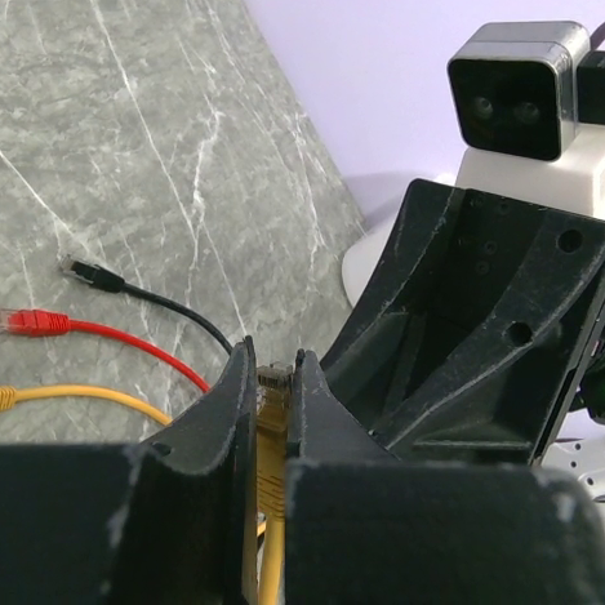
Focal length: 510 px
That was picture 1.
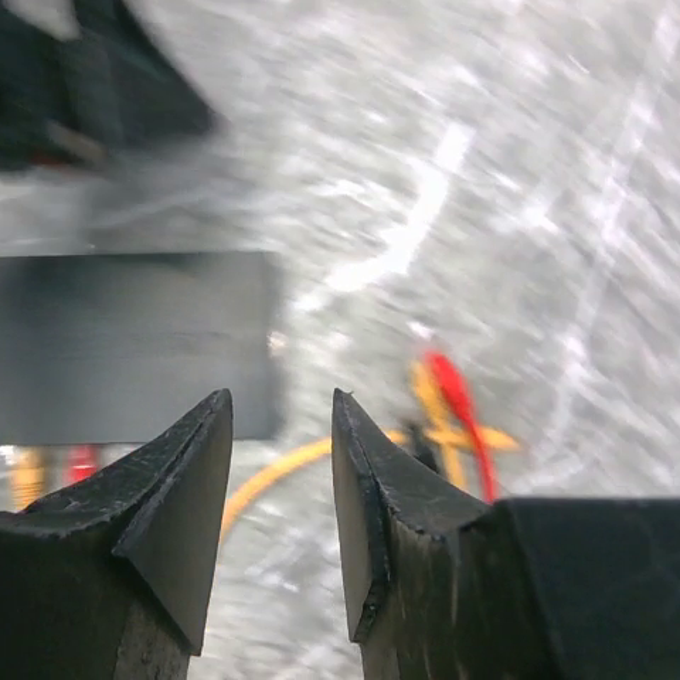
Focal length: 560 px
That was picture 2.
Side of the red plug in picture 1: left.
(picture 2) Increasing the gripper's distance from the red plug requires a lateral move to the left.
